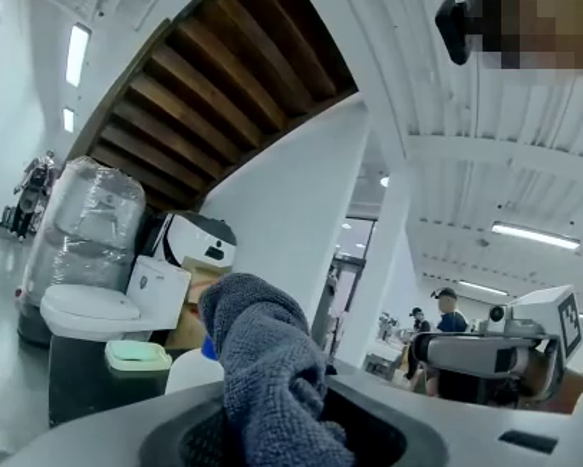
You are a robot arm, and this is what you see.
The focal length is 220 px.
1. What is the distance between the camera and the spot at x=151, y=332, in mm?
Roughly 1011 mm.
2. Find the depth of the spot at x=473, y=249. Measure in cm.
Maybe 311.9 cm.
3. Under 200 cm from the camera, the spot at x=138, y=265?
yes
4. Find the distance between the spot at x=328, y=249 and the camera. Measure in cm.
Maybe 138.0 cm.
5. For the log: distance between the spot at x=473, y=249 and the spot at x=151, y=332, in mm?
~4469 mm
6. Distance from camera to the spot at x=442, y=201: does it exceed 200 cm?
yes
